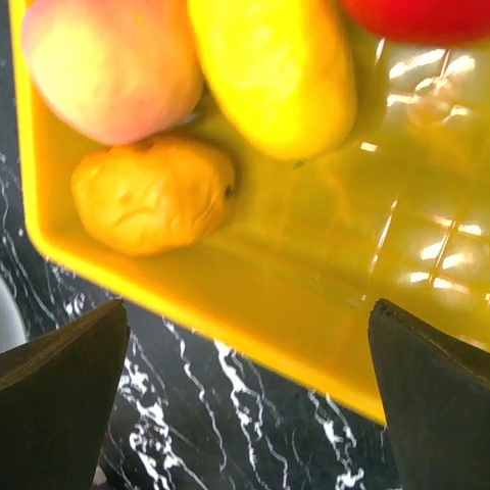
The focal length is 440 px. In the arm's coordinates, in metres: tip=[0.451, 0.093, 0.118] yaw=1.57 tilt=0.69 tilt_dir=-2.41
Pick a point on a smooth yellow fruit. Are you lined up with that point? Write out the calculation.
Smooth yellow fruit: pixel (275, 50)
Going straight down, the gripper lands at: (338, 225)
Error right in the image: about -0.010 m
Error up in the image: about 0.081 m
Image right, in the arm's axes = (cos(yaw), sin(yaw)) = (cos(1.57), sin(1.57)) = (0.001, 1.000)
Image up, in the arm's axes = (-sin(yaw), cos(yaw)) = (-1.000, 0.001)
Move = error right * image right + error up * image up = -0.010 * (0.001, 1.000) + 0.081 * (-1.000, 0.001) = (-0.081, -0.010) m
Target = tip + move = (0.451, 0.093) + (-0.081, -0.010) = (0.370, 0.083) m
Distance to move = sqrt((-0.081)^2 + (-0.010)^2) = 0.082 m
Lined up (within 0.02 m)? 0.082 >= 0.02, so no
